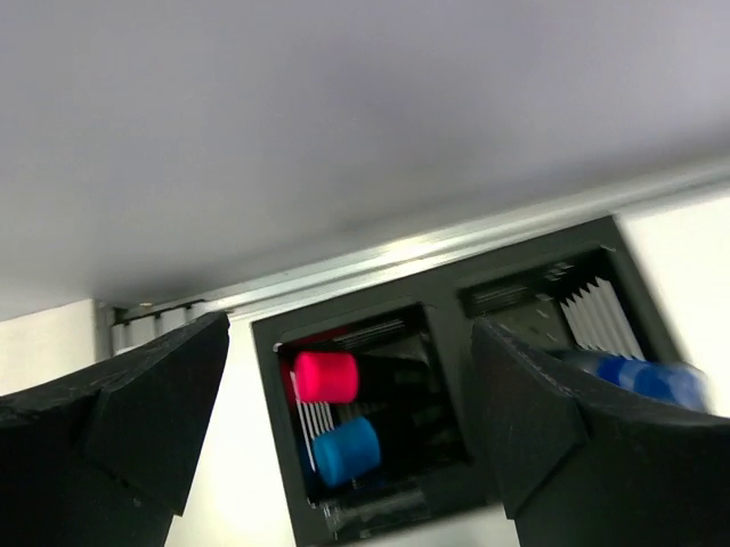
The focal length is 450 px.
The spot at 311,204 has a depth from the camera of 31.5 cm.
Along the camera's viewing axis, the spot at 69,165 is 22.1 cm out.
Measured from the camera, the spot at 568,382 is 8.9 cm away.
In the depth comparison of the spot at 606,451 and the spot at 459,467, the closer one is the spot at 606,451.
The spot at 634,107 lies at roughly 29.4 cm from the camera.
